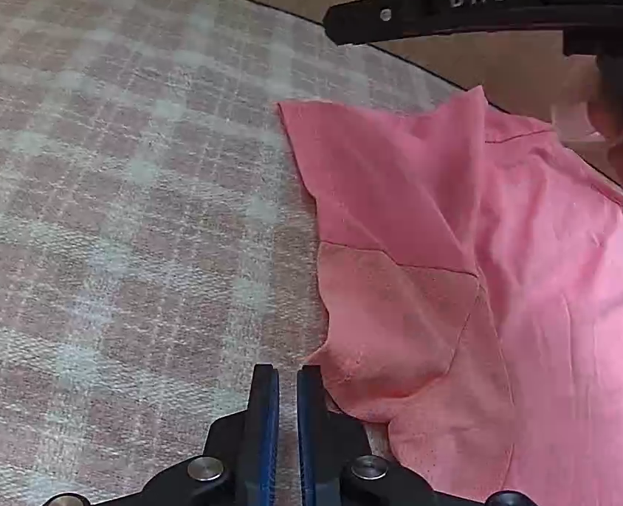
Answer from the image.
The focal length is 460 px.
Question: What's the distance from my viewpoint to the spot at pixel column 394, row 269, in cm?
Answer: 17.6

Question: I'm wondering how far the spot at pixel column 156, row 49 is from the spot at pixel column 332, row 216. [cm]
Answer: 12.2

Question: What is the depth value of the spot at pixel column 483, row 299, in cm?
Answer: 18.3

Question: How far away from the viewer does the spot at pixel column 332, row 216 sit, in cm?
Answer: 18.4

Question: Estimate depth: the spot at pixel column 156, row 49. [cm]
Answer: 19.9

Question: What's the depth of the spot at pixel column 381, row 215 in this frame, in cm?
Answer: 18.9

Question: Length of the straight line joining the spot at pixel column 500, row 389 and the spot at pixel column 483, row 299, in cm?
Answer: 3.9

Question: Can you tell how far the spot at pixel column 280, row 147 is from the camera, in cm?
Answer: 19.4

